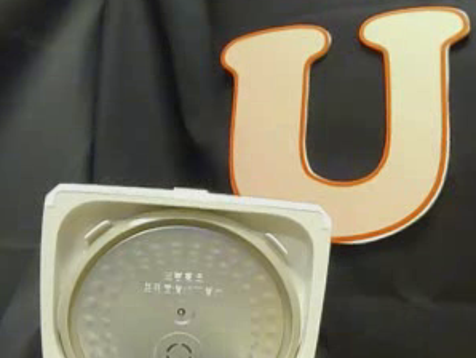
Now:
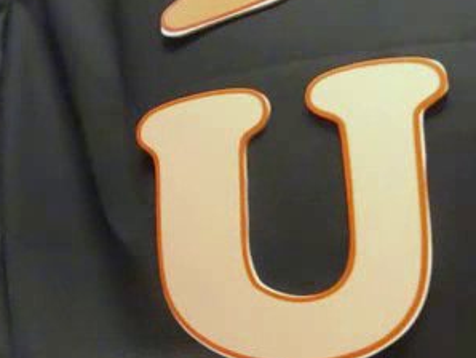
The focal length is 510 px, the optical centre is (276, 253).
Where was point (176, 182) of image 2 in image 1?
[250, 92]
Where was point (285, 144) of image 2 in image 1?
[340, 67]
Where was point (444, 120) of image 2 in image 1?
[466, 54]
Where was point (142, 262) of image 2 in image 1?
[213, 155]
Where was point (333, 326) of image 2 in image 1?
[364, 207]
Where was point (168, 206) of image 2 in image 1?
[242, 110]
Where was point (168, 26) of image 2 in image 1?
out of view
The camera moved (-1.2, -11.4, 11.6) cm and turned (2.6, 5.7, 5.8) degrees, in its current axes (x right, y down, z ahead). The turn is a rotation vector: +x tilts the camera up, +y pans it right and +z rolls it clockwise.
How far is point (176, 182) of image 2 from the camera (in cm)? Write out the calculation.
Match in image 1: (250, 92)
Lens distortion: too large to triangulate
Estimated depth ≈ 56.5 cm
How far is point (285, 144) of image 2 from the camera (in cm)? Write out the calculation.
Match in image 1: (340, 67)
Lens distortion: too large to triangulate
Estimated depth ≈ 50.1 cm
